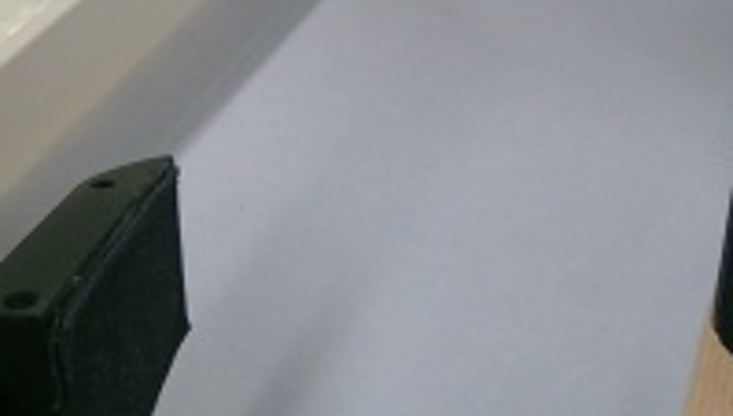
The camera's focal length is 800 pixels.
Tell me the distance from the camera to the spot at 57,97. Roughly is fine. Reply in plain English. The spot at 57,97 lies at roughly 17 centimetres from the camera.
Tell me the distance from the camera to the spot at 333,292. Roughly is fine. Reply in plain English. The spot at 333,292 lies at roughly 19 centimetres from the camera.
Tell me the distance from the camera to the spot at 344,208. Roughly is fine. Reply in plain English. The spot at 344,208 lies at roughly 20 centimetres from the camera.
Tell me the distance from the camera to the spot at 672,130. Roughly is fine. Reply in plain English. The spot at 672,130 lies at roughly 24 centimetres from the camera.
Tell me the distance from the camera to the spot at 558,20. Roughly is fine. Reply in plain English. The spot at 558,20 lies at roughly 26 centimetres from the camera.
